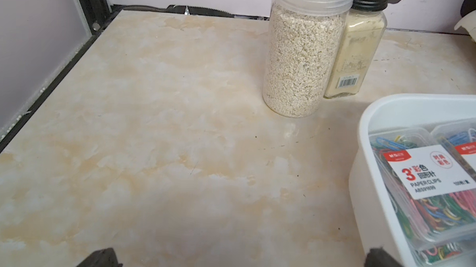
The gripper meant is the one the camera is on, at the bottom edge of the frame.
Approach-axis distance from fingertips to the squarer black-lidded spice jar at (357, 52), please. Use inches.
around 7.3in
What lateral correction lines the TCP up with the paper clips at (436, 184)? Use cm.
right: 12.0cm
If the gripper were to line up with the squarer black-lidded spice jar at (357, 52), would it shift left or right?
right
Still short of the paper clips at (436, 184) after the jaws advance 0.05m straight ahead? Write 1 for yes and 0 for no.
1
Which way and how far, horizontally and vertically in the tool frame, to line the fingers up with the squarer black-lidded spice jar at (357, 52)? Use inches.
right: 4.5in, up: 1.0in
